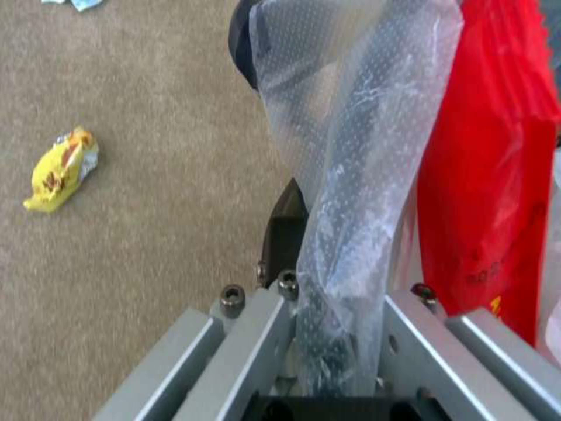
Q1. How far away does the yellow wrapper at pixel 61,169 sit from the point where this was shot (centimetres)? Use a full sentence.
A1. From the viewpoint of this photo, the yellow wrapper at pixel 61,169 is 36.8 cm away.

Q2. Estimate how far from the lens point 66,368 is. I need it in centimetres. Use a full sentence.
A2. From the viewpoint of this photo, point 66,368 is 31.4 cm away.

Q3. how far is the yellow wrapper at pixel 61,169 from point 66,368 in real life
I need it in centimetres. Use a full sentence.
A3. The direct distance between point 66,368 and the yellow wrapper at pixel 61,169 works out to 18.7 cm.

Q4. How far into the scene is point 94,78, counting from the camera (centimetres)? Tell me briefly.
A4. The depth of point 94,78 is 44.4 cm.

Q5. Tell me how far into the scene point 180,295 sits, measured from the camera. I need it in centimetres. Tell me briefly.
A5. Measured from the camera, point 180,295 is 35.6 cm away.

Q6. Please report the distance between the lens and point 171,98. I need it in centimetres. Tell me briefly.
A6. From the lens, point 171,98 is about 45.0 cm away.

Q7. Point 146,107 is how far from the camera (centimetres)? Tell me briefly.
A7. The distance between the lens and point 146,107 is 43.9 cm.

